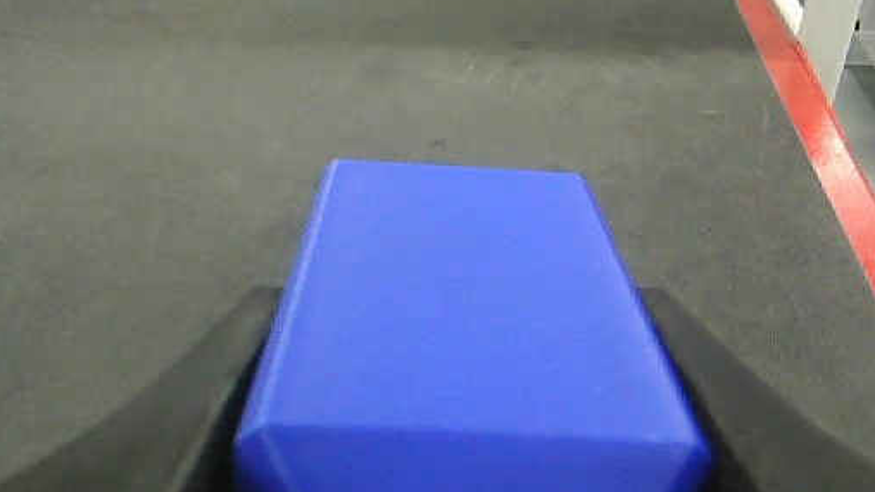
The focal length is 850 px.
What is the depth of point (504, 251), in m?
0.117
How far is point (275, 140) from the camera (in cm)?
54.6
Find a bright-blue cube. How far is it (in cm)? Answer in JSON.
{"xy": [468, 411], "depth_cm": 8.8}
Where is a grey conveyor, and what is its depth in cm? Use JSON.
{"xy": [149, 45], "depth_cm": 65.6}
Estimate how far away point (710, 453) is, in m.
0.087
